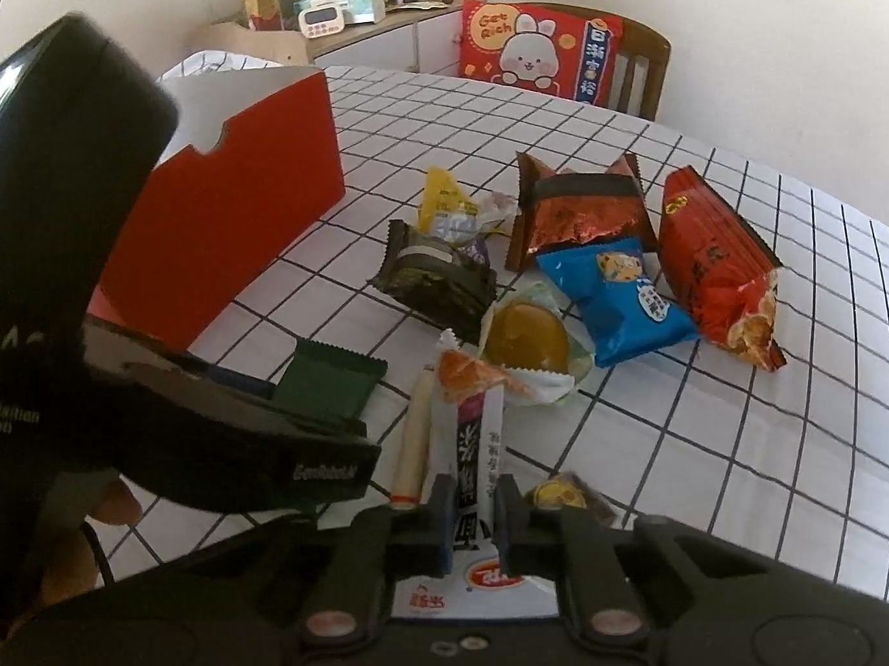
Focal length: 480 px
Question: What depth direction, closer to the camera or farther from it, takes the small dark packet at (426,274) to the red rabbit cushion at (537,48)?
Answer: farther

Question: Toward the red box at (210,218): must the red rabbit cushion at (537,48) shift left or right in the frame?
Answer: left

Question: Which way, up or down in the image, would the small dark packet at (426,274) have to slide to end up at the red rabbit cushion at (537,48)?
Answer: up

Question: Does the small dark packet at (426,274) measure less than 60 millimetres in width? Reply YES or NO.
Answer: YES.

Question: Work out the camera-relative left/right, up/down and forward/back move that takes the red box at (210,218) to the spot where the small dark packet at (426,274) is. Use millimeters.
Answer: 129 right; 41 down; 9 back

